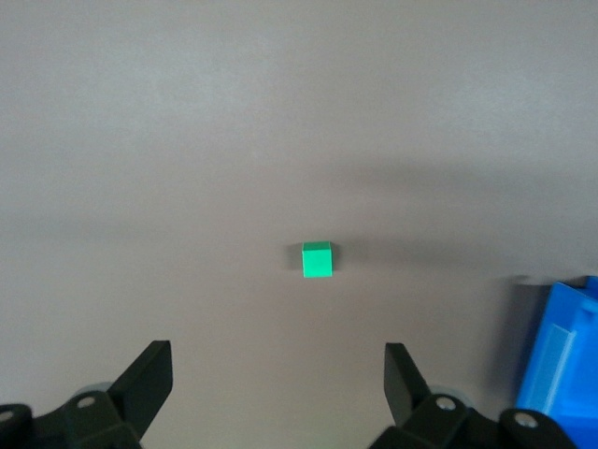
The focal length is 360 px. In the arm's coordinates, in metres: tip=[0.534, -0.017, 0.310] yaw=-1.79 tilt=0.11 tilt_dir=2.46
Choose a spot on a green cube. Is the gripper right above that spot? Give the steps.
Green cube: at (316, 252)
Spot straight below the gripper: (304, 238)
Gap right in the image ≈ 0.014 m
Gap up in the image ≈ -0.013 m
Image right, in the arm's axes = (cos(yaw), sin(yaw)) = (cos(-1.79), sin(-1.79)) = (-0.217, -0.976)
Image up, in the arm's axes = (-sin(yaw), cos(yaw)) = (0.976, -0.217)
Move = gap right × image right + gap up × image up = 0.014 × (-0.217, -0.976) + (-0.013) × (0.976, -0.217) = (-0.016, -0.011) m
New position = tip + move = (0.534, -0.017) + (-0.016, -0.011) = (0.518, -0.028) m
Length of the move = √((-0.016)² + (-0.011)²) = 0.019 m
Lined up (within 0.02 m)? 0.019 < 0.02, so yes
